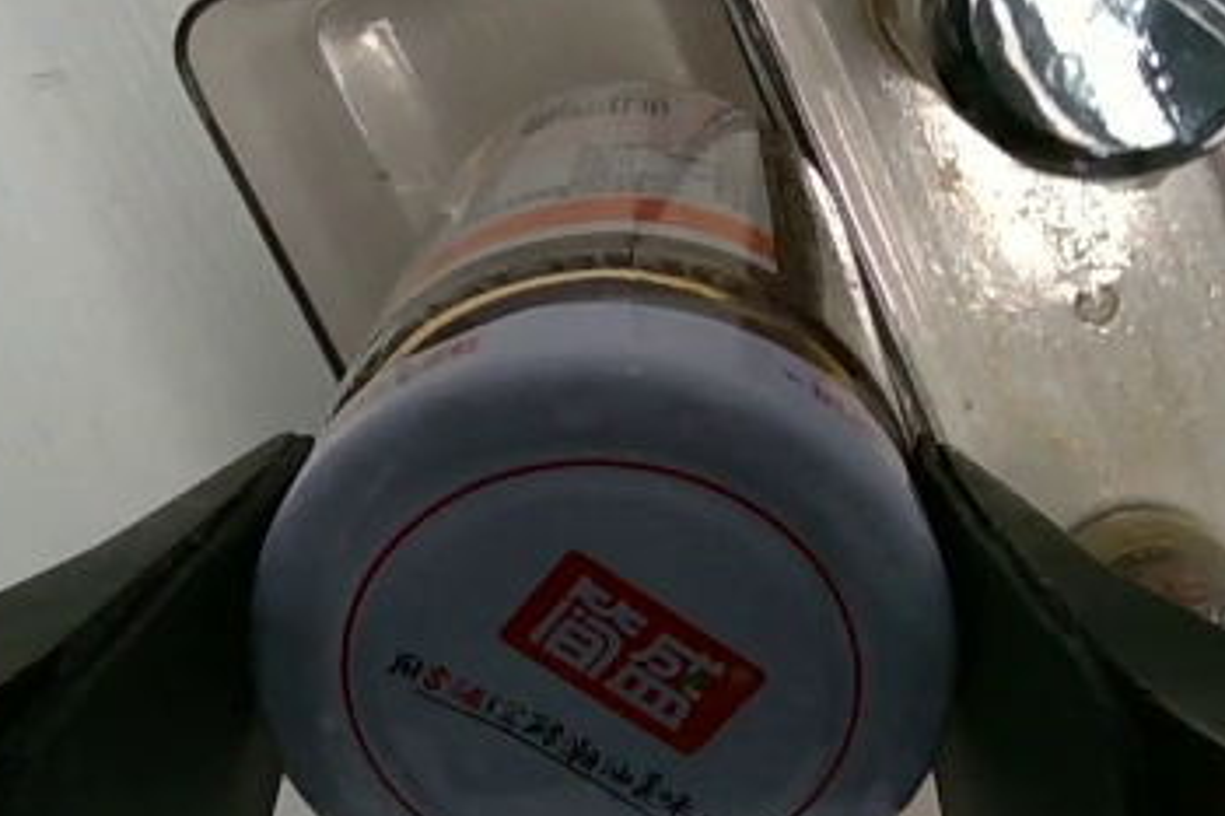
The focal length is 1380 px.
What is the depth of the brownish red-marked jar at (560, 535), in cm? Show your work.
Actual span ≈ 5.7 cm
Edge pixels: (258, 626), (899, 434)
Span in pixels = √((899 - 258)² + (626 - 434)²) = 669 px
Depth = focal length × actual span / span in pixels = 1380 × 5.7 / 669 = 11.8 cm
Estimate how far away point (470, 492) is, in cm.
11.1
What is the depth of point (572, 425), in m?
0.11
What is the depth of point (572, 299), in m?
0.12
